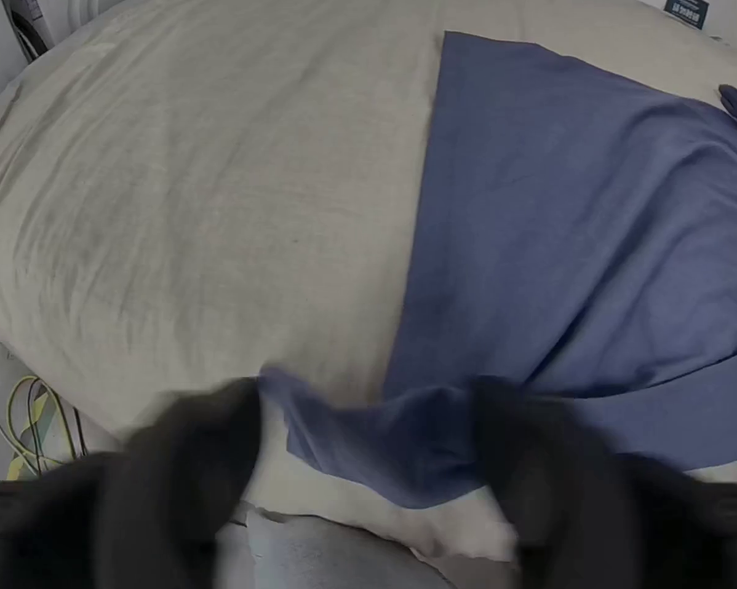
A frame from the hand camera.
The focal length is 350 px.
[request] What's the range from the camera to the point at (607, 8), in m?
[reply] 0.460 m.
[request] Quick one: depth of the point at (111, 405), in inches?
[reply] 6.4 in.
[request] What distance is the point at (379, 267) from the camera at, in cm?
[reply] 19.0 cm.
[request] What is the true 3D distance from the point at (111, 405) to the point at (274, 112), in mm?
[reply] 245 mm.
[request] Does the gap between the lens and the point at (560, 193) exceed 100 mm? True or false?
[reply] True.
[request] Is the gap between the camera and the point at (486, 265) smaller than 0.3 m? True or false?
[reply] True.
